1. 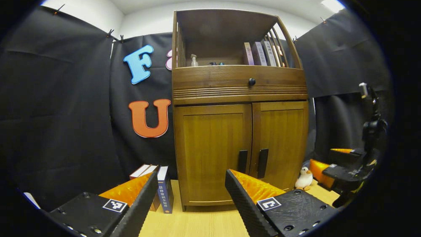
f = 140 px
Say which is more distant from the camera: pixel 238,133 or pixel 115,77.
Pixel 115,77.
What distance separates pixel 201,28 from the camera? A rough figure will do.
0.63 m.
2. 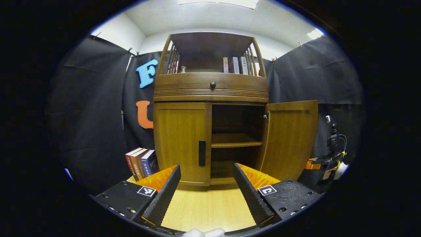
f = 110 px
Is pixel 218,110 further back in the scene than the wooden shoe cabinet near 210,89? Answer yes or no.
Yes.
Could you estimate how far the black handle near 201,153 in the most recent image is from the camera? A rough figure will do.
0.45 m.
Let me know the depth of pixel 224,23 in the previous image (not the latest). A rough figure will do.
0.59 m.
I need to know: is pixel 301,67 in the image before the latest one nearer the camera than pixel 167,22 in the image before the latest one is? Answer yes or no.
Yes.
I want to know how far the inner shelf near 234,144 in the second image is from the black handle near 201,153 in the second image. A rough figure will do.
0.17 m.
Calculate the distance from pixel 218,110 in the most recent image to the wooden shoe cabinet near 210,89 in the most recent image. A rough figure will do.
0.39 m.
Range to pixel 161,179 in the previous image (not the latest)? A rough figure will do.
0.46 m.
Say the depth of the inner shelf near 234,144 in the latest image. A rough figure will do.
0.49 m.
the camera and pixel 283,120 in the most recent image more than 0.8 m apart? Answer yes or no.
No.
